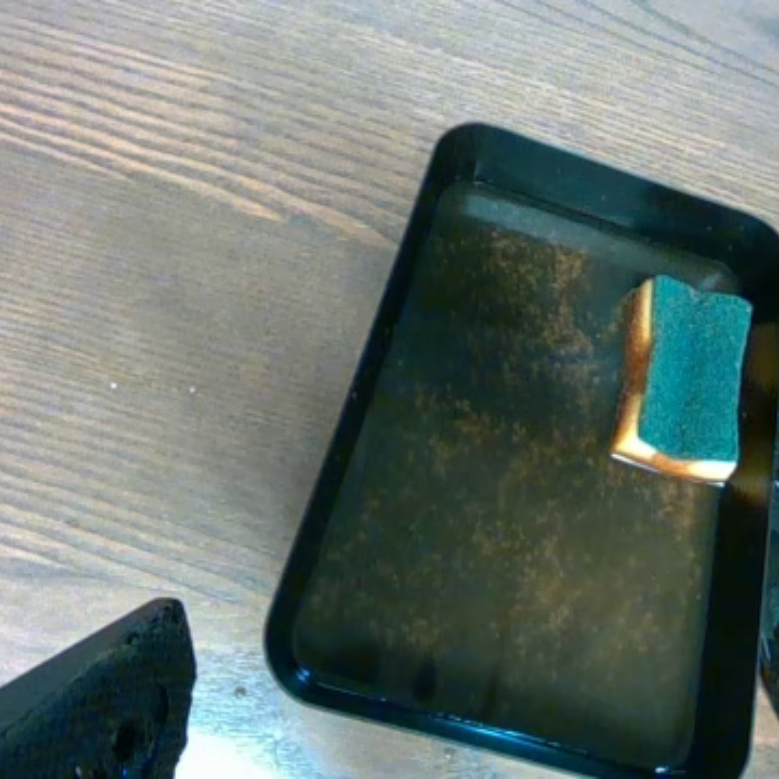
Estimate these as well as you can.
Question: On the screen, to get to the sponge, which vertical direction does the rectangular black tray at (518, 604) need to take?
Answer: up

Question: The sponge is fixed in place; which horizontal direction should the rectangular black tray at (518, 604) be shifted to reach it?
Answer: right

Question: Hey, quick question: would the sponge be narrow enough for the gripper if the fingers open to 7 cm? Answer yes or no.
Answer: yes

